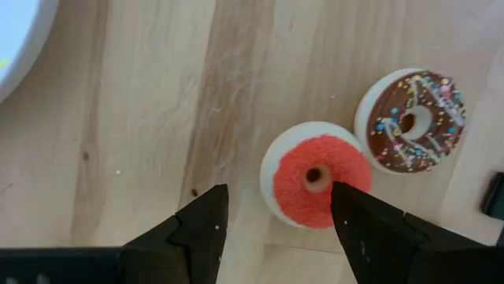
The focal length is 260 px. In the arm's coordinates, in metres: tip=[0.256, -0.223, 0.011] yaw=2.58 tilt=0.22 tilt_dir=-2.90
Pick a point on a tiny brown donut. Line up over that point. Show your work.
Tiny brown donut: at (409, 121)
Spot straight below the gripper: (276, 187)
Offset right in the image ≈ 0.067 m
Offset up in the image ≈ 0.027 m
Image right, in the arm's axes = (cos(yaw), sin(yaw)) = (cos(2.58), sin(2.58)) = (-0.846, 0.533)
Image up, in the arm's axes = (-sin(yaw), cos(yaw)) = (-0.533, -0.846)
Move = offset right · image right + offset up · image up = 0.067 · (-0.846, 0.533) + 0.027 · (-0.533, -0.846) = (-0.071, 0.013) m
New position = tip + move = (0.256, -0.223) + (-0.071, 0.013) = (0.185, -0.210) m
Distance to move = √((-0.071)² + 0.013²) = 0.072 m
Already lined up (within 0.02 m)? 0.072 ≥ 0.02, so no
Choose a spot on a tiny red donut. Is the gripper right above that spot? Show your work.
Tiny red donut: at (316, 175)
Spot straight below the gripper: (276, 187)
Offset right in the image ≈ 0.018 m
Offset up in the image ≈ 0.004 m
Image right, in the arm's axes = (cos(yaw), sin(yaw)) = (cos(2.58), sin(2.58)) = (-0.846, 0.533)
Image up, in the arm's axes = (-sin(yaw), cos(yaw)) = (-0.533, -0.846)
Move = offset right · image right + offset up · image up = 0.018 · (-0.846, 0.533) + 0.004 · (-0.533, -0.846) = (-0.017, 0.006) m
New position = tip + move = (0.256, -0.223) + (-0.017, 0.006) = (0.239, -0.217) m
Distance to move = √((-0.017)² + 0.006²) = 0.018 m
Lined up (within 0.02 m)? 0.018 < 0.02, so yes
